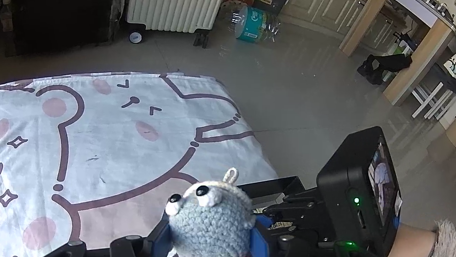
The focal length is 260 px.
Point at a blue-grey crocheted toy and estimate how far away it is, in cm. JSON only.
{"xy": [211, 220], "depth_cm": 12.7}
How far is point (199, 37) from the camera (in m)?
0.97
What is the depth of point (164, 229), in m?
0.13
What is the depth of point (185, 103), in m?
0.49
